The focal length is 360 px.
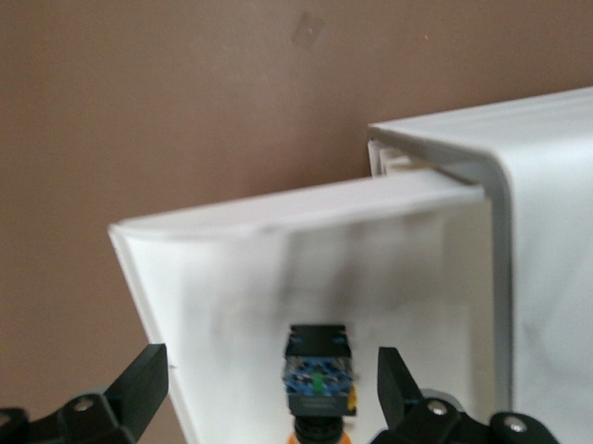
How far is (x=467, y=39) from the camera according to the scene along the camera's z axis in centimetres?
34.9

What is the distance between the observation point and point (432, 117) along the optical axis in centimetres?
35.6

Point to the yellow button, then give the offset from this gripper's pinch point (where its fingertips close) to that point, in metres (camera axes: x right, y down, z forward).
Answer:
(352, 399), offset (0.045, 0.051, 0.061)

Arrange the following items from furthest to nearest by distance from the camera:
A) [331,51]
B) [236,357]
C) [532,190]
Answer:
[331,51] > [236,357] > [532,190]

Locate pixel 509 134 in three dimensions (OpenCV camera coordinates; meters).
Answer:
(0.099, -0.042, 0.168)

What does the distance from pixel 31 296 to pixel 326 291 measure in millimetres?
402

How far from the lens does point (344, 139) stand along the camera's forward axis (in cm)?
38.0

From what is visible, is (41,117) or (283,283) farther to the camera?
(41,117)

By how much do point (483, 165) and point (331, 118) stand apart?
27.1cm

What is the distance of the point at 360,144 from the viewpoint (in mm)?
381

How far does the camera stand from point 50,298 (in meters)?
0.441

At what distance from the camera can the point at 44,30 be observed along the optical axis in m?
0.353

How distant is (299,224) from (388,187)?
0.042 m

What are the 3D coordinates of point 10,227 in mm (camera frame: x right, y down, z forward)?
(-337, 4, 415)

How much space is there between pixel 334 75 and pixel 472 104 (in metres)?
0.146

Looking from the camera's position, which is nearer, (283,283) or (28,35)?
(283,283)

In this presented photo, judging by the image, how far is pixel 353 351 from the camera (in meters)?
0.263

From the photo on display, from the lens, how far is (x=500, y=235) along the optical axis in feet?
0.395
